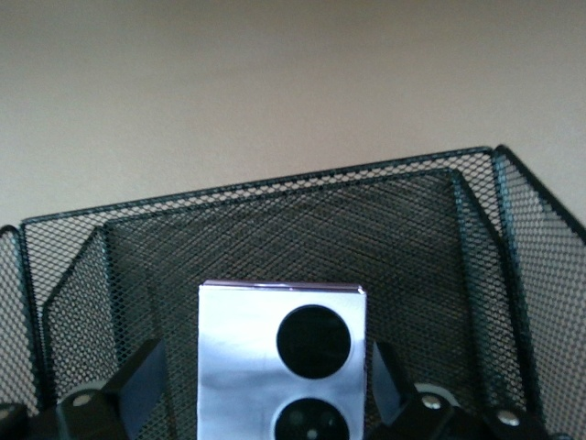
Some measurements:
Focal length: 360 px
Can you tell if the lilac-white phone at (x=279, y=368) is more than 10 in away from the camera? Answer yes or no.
no
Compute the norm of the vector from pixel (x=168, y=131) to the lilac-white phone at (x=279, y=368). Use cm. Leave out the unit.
18.2
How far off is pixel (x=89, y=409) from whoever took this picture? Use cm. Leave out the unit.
10.2
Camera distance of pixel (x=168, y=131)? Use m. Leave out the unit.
0.251
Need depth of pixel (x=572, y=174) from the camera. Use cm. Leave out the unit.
22.5
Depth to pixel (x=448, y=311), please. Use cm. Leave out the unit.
22.8
